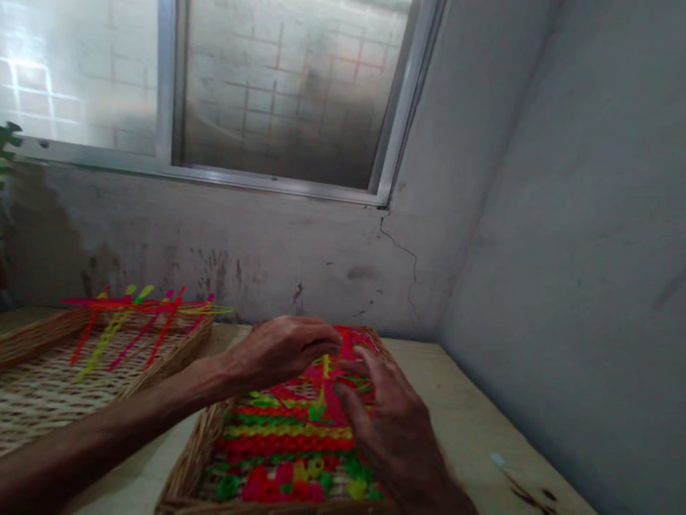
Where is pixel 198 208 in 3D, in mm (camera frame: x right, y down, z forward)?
(-397, -178, 599)

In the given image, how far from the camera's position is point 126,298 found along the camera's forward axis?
0.535 m

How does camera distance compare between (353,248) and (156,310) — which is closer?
(156,310)

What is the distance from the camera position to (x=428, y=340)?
0.803 m

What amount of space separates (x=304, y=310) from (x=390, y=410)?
57.9cm

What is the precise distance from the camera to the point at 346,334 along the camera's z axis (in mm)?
562

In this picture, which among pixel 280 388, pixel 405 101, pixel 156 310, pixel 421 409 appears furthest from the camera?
pixel 405 101

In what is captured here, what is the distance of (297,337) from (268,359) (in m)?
0.031

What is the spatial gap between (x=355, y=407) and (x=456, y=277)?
663mm

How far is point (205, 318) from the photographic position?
0.544m

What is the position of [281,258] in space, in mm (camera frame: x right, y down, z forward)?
(-187, 4, 673)

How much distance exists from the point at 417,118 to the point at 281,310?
85.2cm

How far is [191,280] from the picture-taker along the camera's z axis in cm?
65.5

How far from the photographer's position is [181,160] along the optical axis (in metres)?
0.654

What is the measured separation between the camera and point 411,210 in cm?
67.1

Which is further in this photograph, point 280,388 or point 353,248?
point 353,248

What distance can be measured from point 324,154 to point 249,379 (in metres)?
0.777

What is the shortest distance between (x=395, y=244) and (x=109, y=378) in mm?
761

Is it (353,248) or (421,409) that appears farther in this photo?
(353,248)

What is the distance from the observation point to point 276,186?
25.46 inches

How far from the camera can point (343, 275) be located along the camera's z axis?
708mm

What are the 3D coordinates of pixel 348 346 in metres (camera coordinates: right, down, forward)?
(0.012, 0.274, 0.517)

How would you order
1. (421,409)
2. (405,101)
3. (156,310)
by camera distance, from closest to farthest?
(421,409) → (156,310) → (405,101)
